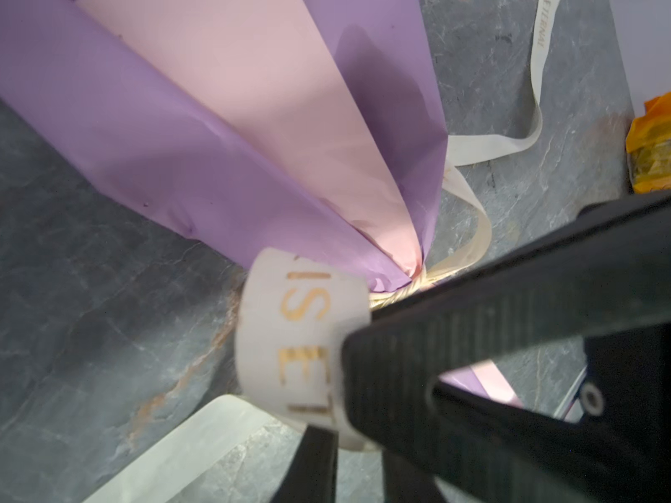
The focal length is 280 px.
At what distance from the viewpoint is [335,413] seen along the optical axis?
0.06 meters

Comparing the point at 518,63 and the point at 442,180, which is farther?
the point at 518,63

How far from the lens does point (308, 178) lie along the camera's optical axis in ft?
0.42

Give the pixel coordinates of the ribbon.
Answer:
(293, 340)

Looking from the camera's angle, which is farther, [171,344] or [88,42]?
[171,344]

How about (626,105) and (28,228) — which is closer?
(28,228)

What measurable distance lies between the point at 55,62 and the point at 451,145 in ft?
0.79

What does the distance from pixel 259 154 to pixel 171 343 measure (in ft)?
0.36

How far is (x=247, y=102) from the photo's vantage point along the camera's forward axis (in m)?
0.11

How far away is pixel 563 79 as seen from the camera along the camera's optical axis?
0.31 m

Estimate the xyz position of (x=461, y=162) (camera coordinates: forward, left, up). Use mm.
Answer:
(245, -113, 74)

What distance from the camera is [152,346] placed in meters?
0.15

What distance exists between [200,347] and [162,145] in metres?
0.10

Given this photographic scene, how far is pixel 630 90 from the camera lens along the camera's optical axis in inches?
15.27

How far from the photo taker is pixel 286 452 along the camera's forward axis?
18.0 cm

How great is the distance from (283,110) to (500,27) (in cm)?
28.8

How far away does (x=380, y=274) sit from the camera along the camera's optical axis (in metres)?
0.15

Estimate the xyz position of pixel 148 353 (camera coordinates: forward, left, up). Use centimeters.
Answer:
(15.3, 9.5, -4.9)
